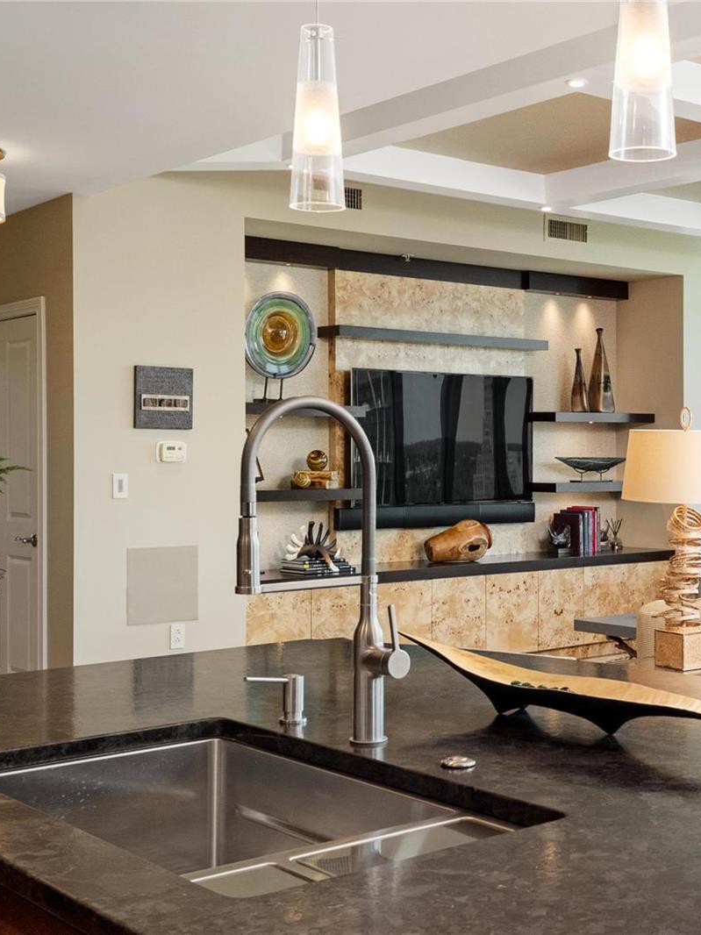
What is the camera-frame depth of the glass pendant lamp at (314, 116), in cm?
236.0
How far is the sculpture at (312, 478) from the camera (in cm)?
800.5
